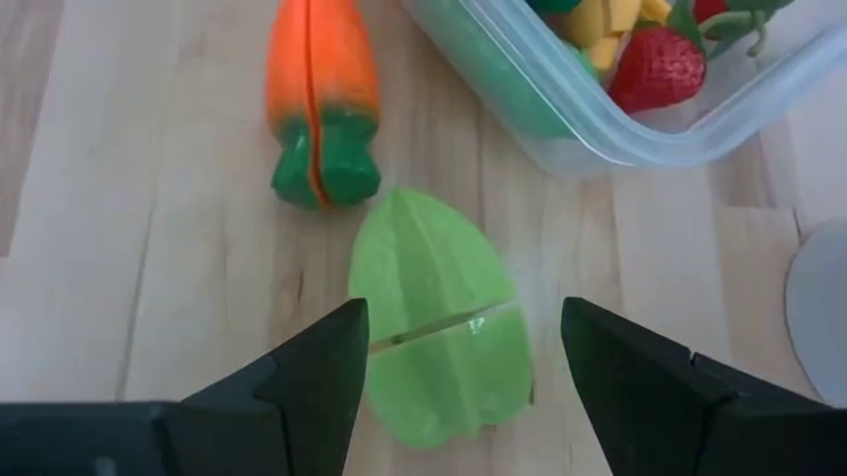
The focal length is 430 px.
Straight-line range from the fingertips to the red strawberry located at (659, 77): 12.3 cm.
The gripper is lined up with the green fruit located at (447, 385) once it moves 0.4 cm left and 2.4 cm down.
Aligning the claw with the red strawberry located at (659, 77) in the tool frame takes 7.7 cm right and 5.7 cm up.
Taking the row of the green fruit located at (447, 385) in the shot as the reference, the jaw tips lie above it.
